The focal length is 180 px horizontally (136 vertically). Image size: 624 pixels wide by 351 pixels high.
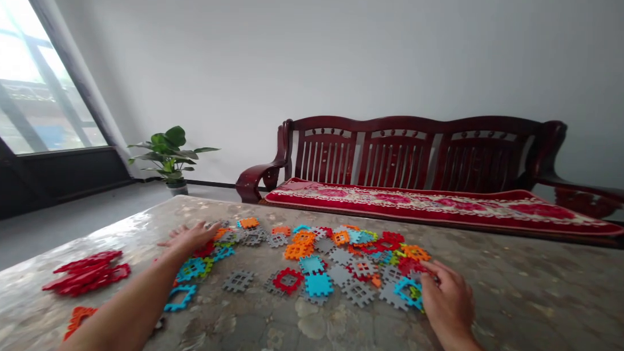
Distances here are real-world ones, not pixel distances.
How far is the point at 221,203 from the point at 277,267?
452 millimetres

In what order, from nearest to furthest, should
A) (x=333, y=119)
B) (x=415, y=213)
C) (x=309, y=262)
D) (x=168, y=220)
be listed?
(x=309, y=262), (x=168, y=220), (x=415, y=213), (x=333, y=119)

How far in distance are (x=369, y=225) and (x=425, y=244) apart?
0.517 feet

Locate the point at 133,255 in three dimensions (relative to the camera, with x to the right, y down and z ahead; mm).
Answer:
(-457, 272, 439)

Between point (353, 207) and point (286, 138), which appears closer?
point (353, 207)

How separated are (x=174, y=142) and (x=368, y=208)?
1768mm

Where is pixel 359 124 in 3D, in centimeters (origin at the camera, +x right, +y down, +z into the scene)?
(34.2, -48.7, 131.7)

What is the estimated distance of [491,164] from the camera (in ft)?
3.998

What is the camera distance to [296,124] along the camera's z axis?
4.516 ft

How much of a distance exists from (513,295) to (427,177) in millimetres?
1064

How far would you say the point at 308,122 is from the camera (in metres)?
1.363

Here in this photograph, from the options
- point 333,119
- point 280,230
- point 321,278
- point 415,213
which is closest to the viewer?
point 321,278

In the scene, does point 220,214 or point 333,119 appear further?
point 333,119

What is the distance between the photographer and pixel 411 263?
0.406 meters

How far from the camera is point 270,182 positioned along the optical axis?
1.233 meters

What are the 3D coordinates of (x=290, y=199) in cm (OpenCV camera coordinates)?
(-12.0, 17.8, 99.6)

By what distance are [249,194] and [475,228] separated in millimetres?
1073

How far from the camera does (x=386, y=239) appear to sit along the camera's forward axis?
0.499 m

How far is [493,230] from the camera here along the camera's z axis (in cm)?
76.5

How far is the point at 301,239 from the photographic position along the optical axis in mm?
488

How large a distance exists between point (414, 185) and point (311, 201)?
2.696 ft

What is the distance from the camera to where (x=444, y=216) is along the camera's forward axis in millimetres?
858

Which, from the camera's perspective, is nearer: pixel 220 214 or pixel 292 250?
pixel 292 250
